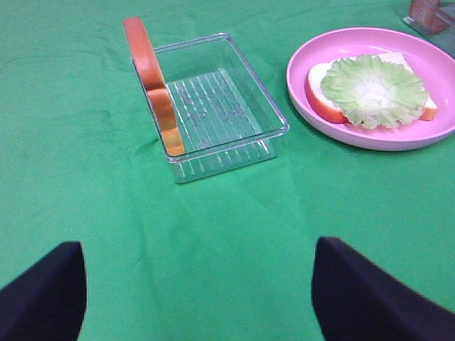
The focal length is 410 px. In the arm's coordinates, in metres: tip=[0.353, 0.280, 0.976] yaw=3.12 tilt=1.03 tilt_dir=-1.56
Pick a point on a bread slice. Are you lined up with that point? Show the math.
Bread slice: pixel (325, 108)
Where the gripper would land if it went straight down: below the picture
Gap right in the picture ≈ 0.142 m
Gap up in the picture ≈ 0.296 m
Picture right, in the arm's axes = (cos(yaw), sin(yaw)) = (cos(3.12), sin(3.12)) = (-1.000, 0.022)
Picture up, in the arm's axes = (-sin(yaw), cos(yaw)) = (-0.022, -1.000)
Move = gap right · picture right + gap up · picture up = 0.142 · (-1.000, 0.022) + 0.296 · (-0.022, -1.000) = (-0.149, -0.293) m
Target = tip + move = (0.353, 0.280) + (-0.149, -0.293) = (0.204, -0.013) m
Distance to move = √((-0.149)² + (-0.293)²) = 0.329 m
Lined up (within 0.02 m)? 0.329 ≥ 0.02, so no
